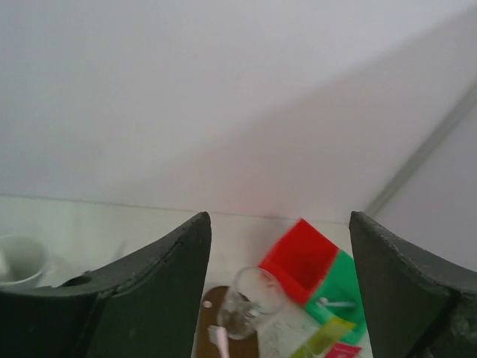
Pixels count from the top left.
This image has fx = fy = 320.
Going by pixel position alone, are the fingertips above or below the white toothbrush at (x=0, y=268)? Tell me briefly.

In the shot, the fingertips are above the white toothbrush at (x=0, y=268).

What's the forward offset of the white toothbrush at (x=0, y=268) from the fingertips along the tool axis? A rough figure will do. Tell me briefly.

Close to 70 millimetres.

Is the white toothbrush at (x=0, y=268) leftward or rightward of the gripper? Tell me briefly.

Hmm, left.

